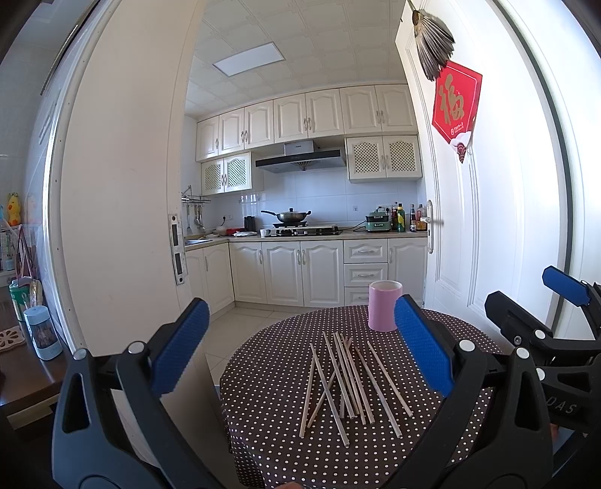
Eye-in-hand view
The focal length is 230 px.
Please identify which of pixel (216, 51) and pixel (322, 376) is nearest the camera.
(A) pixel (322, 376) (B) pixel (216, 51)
(A) pixel (322, 376)
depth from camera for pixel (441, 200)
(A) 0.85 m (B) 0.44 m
(A) 0.85 m
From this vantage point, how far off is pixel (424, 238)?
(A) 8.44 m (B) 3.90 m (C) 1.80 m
(C) 1.80 m
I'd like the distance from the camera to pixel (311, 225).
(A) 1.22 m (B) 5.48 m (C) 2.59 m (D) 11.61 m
(C) 2.59 m
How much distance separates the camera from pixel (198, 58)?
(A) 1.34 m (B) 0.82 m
(A) 1.34 m
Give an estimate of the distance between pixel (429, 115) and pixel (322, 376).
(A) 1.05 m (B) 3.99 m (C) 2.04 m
(A) 1.05 m
